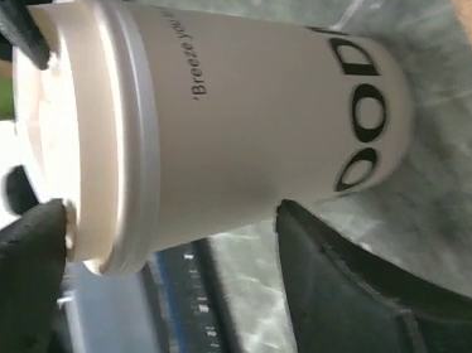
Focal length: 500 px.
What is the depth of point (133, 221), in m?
0.12
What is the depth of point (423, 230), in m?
0.17
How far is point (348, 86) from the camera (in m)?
0.16
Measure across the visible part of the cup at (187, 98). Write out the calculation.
Physical span ~ 12.3 cm
Opposite edges: (24, 157), (356, 38)
Span in pixels = sqrt((356 - 24)**2 + (157 - 38)**2) = 353 px
